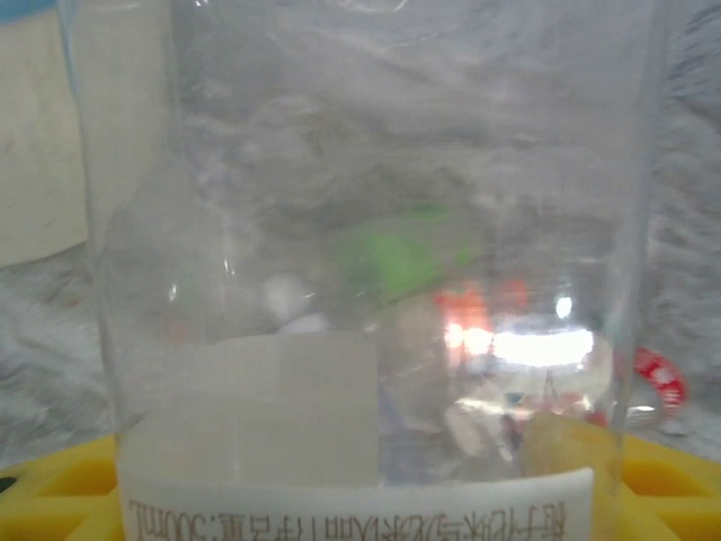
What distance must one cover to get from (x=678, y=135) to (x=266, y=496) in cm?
73.0

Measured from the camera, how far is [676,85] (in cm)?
64.3

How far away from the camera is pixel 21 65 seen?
0.515 ft

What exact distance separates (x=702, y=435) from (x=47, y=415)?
53.2cm

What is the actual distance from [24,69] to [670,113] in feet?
2.400

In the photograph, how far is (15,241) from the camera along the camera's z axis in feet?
0.829

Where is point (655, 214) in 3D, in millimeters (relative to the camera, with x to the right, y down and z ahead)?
(341, -67, 516)

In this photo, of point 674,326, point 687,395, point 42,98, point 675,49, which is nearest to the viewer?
point 42,98

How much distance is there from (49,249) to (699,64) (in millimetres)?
794

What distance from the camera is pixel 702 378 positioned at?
0.441 meters

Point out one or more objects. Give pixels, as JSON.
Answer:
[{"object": "clear bottle", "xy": [361, 225]}]

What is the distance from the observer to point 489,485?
6.2 centimetres

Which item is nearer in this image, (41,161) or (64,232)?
(41,161)

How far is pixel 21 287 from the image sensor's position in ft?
0.900

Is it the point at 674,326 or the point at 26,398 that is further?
the point at 674,326

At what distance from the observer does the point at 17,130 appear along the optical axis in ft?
0.597

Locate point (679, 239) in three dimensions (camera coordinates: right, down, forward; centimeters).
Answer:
(36.9, -3.7, 51.4)

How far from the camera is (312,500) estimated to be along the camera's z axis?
0.195 feet
